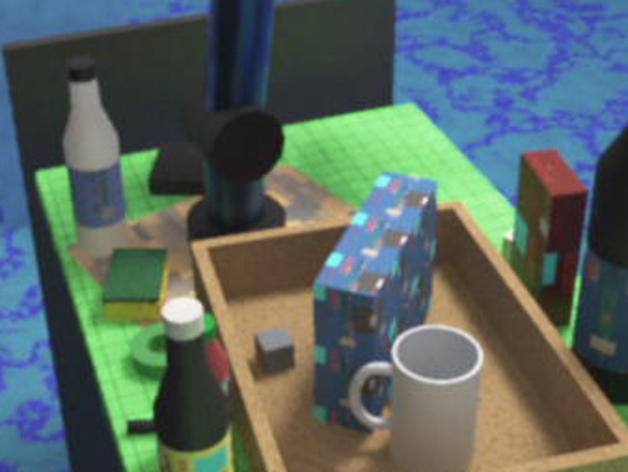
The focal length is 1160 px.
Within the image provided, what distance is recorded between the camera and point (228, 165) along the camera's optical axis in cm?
124.0

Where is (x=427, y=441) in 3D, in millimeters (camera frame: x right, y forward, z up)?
(97, 1014, -176)

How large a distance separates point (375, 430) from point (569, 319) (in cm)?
25.9

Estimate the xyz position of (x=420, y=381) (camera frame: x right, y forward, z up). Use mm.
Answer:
(88, 981, -121)

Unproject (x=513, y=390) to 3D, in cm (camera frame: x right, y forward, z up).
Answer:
(19.1, 113.2, -14.8)

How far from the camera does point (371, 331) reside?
1015mm

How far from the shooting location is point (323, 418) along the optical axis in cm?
109.3

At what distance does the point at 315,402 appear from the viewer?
108.5 cm

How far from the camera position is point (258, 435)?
3.209 feet

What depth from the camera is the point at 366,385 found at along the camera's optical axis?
105.1cm

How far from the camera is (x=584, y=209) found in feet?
3.740

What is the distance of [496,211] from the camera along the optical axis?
55.21 inches

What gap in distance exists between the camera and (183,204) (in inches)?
55.89

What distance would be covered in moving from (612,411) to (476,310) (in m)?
0.257
